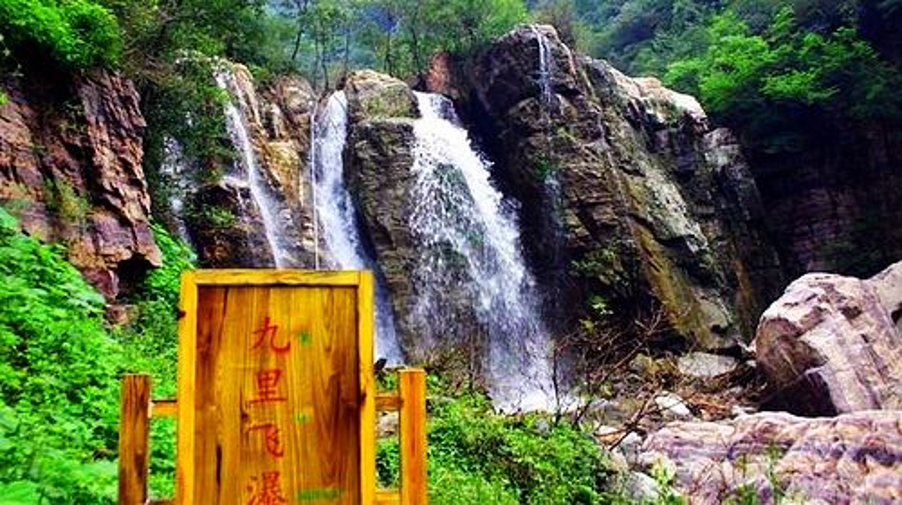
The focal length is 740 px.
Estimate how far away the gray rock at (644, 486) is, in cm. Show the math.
Edges: (623, 486), (659, 486)
True size ≈ 27.2 cm
Size in the image = 659 - 623 = 36 px
Depth = focal length × true size / size in the image = 740 × 27.2 / 36 = 559.1 cm
